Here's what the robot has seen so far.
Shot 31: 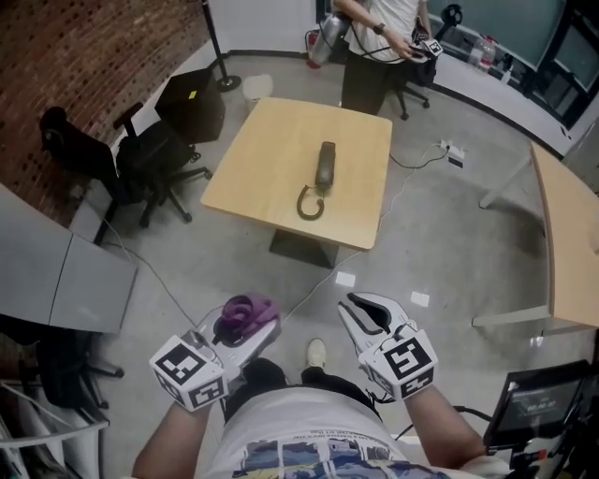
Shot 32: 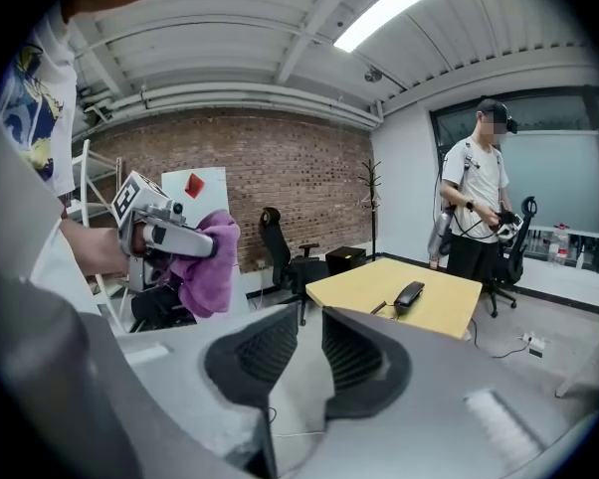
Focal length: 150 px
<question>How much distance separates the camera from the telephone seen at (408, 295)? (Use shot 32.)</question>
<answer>about 0.41 m</answer>
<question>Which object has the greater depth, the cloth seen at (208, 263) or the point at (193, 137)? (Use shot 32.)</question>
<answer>the point at (193, 137)</answer>
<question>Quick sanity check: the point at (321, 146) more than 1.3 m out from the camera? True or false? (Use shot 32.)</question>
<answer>true</answer>
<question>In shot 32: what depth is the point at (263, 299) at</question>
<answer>about 1.82 m</answer>
